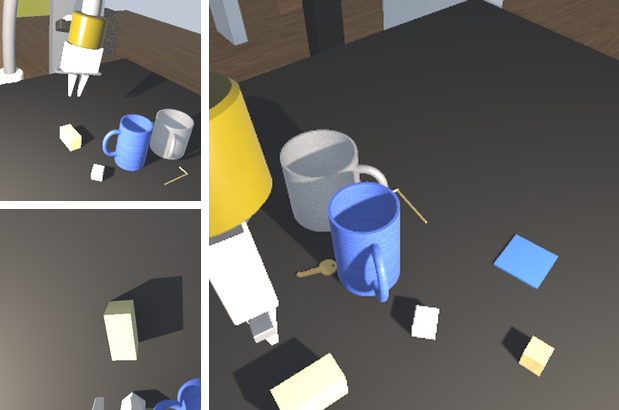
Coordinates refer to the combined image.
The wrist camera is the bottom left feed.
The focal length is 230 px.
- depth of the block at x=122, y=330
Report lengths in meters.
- approximately 0.239 m
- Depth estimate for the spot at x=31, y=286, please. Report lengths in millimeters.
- approximately 278 mm
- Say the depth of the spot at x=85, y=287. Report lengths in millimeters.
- approximately 264 mm
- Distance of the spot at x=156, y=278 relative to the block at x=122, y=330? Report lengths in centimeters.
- approximately 6.6 cm
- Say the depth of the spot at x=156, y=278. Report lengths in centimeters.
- approximately 24.1 cm
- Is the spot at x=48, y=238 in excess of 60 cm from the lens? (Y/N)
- N
